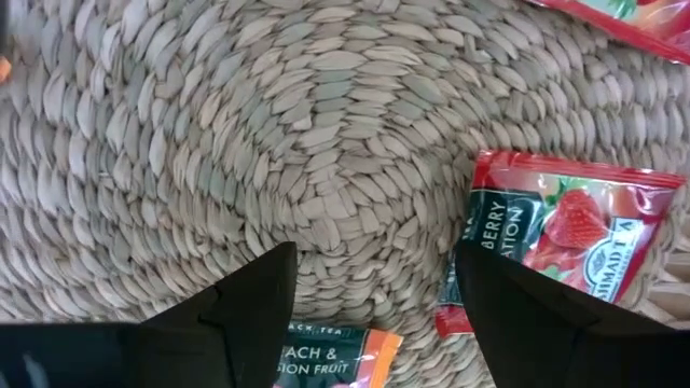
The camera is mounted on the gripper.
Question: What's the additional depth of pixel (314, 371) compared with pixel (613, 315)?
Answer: 6 centimeters

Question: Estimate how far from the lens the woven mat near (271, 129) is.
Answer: 10 centimeters

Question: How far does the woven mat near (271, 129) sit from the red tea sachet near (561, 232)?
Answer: 10 centimeters

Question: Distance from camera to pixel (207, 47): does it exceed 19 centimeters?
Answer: no

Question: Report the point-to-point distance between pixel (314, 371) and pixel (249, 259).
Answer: 5 centimeters

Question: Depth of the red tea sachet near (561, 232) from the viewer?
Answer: 11 centimeters

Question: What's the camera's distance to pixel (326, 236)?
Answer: 12 centimeters

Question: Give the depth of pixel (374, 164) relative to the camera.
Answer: 11 centimeters

